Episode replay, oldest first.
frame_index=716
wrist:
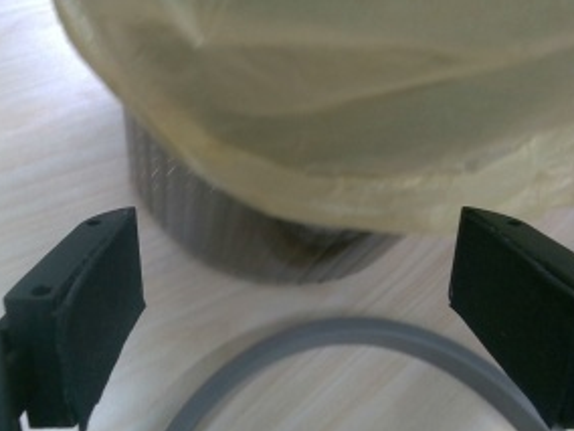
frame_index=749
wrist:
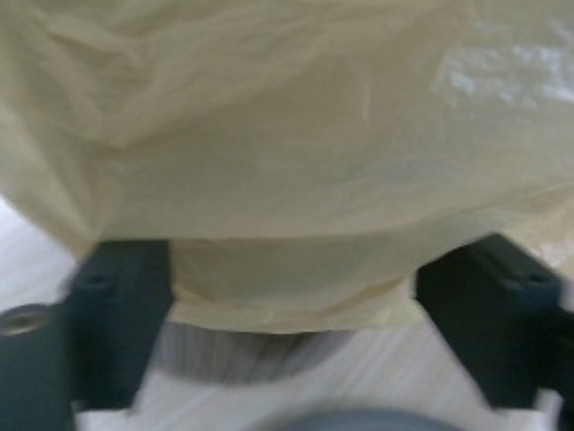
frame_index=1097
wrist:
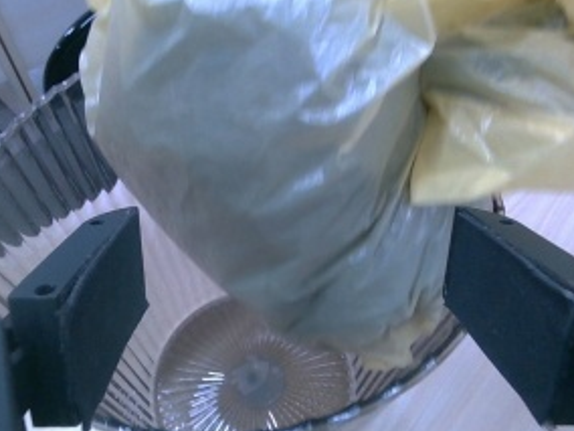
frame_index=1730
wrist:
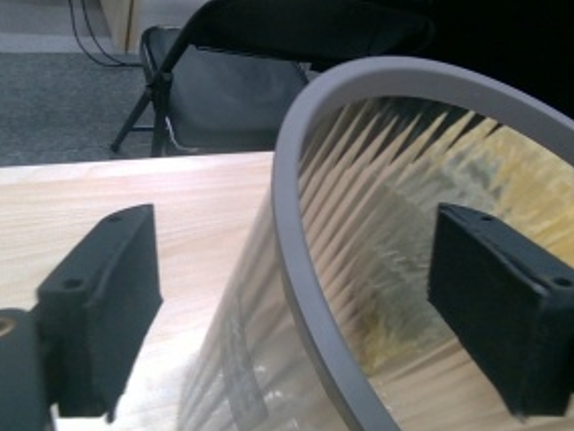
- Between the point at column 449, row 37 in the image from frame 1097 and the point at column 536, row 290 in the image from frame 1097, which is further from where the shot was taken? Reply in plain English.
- The point at column 449, row 37 in the image from frame 1097 lies farther out.
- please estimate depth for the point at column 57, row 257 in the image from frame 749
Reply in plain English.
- It's roughly 22.7 centimetres from the lens.
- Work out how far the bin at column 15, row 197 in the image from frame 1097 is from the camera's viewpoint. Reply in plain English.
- 18.2 centimetres.
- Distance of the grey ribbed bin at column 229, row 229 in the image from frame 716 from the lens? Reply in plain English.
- It's 18.5 centimetres away.
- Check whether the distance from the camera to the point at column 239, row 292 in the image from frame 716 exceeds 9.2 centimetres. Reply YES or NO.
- YES
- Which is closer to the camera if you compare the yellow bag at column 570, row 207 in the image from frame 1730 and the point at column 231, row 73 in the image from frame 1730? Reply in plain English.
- The yellow bag at column 570, row 207 in the image from frame 1730 is closest.
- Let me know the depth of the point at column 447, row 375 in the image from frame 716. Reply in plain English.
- 22.3 centimetres, roughly.
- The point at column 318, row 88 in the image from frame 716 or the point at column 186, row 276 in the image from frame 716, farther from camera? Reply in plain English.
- It would be the point at column 186, row 276 in the image from frame 716.
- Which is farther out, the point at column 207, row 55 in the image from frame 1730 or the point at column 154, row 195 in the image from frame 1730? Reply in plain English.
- The point at column 207, row 55 in the image from frame 1730 is the more distant one.
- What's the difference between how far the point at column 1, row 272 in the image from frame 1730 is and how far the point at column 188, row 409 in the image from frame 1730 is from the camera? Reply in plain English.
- The point at column 1, row 272 in the image from frame 1730 sits 5.9 centimetres further back.
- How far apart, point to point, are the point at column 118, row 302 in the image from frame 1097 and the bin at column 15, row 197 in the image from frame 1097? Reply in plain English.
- They're about 13.2 centimetres apart.
